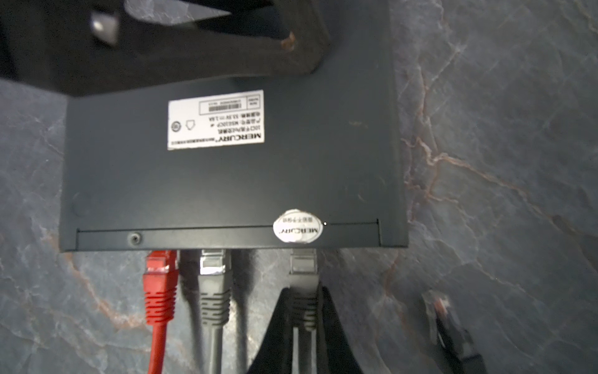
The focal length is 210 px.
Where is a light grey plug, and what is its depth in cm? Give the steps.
Pixel: (213, 291)
Opposite edges: (200, 311), (229, 311)
Size in pixels = 229 - 200 = 29 px
Actual size ≈ 1.3 cm
Depth = focal length * actual size / size in pixels = 210 * 1.3 / 29 = 9.4 cm
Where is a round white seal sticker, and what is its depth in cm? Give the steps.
Pixel: (297, 225)
Opposite edges: (273, 224), (323, 227)
Size in pixels = sqrt((323 - 273)^2 + (227 - 224)^2) = 50 px
Actual size ≈ 2.1 cm
Depth = focal length * actual size / size in pixels = 210 * 2.1 / 50 = 8.8 cm
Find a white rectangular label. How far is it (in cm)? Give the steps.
Pixel: (215, 119)
Opposite edges: (213, 95), (217, 146)
Size in pixels = sqrt((217 - 213)^2 + (146 - 95)^2) = 51 px
Actual size ≈ 2.2 cm
Depth = focal length * actual size / size in pixels = 210 * 2.2 / 51 = 9.1 cm
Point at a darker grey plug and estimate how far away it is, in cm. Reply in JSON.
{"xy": [302, 269], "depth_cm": 9.4}
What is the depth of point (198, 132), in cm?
9.6
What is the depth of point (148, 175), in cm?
9.8
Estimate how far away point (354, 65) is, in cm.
8.8
